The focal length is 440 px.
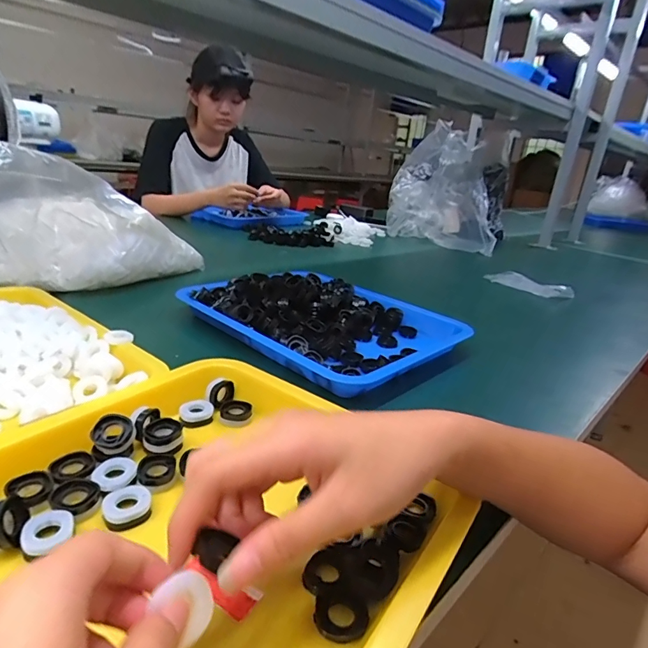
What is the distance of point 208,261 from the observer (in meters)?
1.019

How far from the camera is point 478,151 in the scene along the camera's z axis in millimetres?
1644

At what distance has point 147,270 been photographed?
681 millimetres

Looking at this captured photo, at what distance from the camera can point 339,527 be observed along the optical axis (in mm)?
189

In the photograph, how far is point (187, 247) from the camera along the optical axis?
0.752m

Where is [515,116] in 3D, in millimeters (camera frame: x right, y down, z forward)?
(695, -753, 1587)

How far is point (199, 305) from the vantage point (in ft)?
1.769

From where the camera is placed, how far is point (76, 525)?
25.3 centimetres

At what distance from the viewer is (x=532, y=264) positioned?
1389 millimetres

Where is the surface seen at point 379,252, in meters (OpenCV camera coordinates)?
(0.145, -0.189, 1.153)

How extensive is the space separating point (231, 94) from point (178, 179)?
1.004 ft

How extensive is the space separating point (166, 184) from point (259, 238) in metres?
0.471

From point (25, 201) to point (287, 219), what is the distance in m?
0.863

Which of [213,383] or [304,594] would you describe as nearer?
[304,594]

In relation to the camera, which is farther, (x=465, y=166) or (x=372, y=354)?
(x=465, y=166)

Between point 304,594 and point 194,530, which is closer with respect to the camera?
point 194,530

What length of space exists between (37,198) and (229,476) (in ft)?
1.818

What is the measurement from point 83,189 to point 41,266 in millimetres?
124

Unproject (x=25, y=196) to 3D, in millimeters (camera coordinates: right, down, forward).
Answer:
(-381, -162, 558)

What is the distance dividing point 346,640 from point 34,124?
1.389 m

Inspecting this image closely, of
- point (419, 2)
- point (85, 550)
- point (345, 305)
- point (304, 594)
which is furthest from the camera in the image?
point (419, 2)

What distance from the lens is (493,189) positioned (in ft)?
4.800

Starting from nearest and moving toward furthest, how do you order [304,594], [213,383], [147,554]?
[147,554], [304,594], [213,383]
